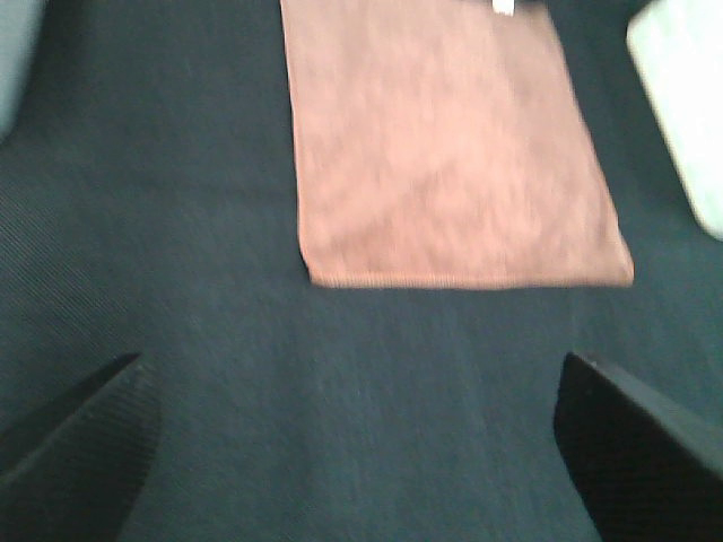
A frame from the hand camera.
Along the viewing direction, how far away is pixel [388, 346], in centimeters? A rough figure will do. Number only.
38

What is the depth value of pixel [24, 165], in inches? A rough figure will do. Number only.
12

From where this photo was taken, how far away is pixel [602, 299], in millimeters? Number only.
505

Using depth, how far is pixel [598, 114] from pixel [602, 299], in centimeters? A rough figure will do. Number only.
23

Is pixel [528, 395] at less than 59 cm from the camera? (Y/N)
Y

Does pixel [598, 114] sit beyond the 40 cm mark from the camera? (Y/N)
Y

